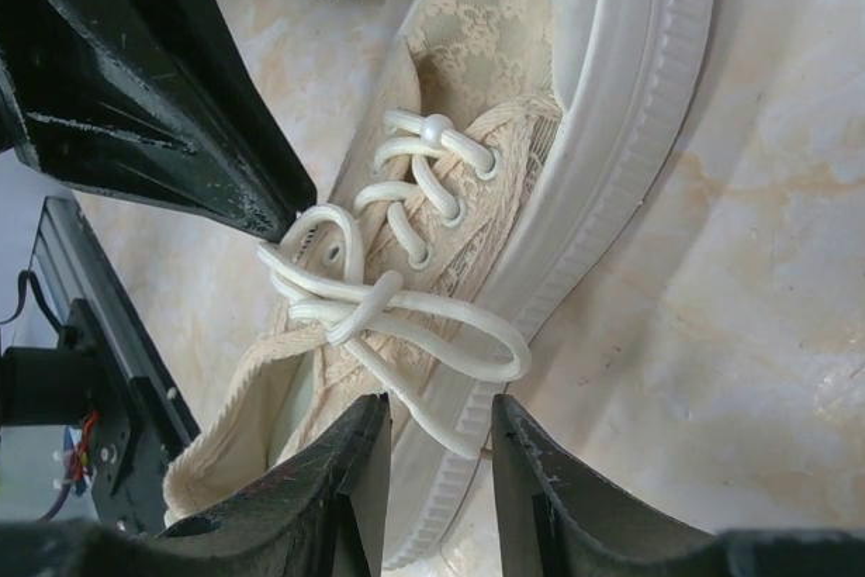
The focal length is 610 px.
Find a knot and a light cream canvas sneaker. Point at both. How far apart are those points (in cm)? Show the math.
Knot: at (388, 284), depth ~ 16.1 cm
Light cream canvas sneaker: at (512, 142), depth ~ 15.9 cm
Offset across the image ~ 4.9 cm
Depth offset = 16.1 - 15.9 = 0.2 cm
Distance = sqrt(offset across the image**2 + depth offset**2) = sqrt(4.9**2 + 0.2**2) = 4.9 cm
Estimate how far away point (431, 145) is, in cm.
17.3
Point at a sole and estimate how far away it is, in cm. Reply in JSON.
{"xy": [653, 13], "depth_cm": 15.2}
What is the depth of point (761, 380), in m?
0.16
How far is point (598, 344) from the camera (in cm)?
19.3
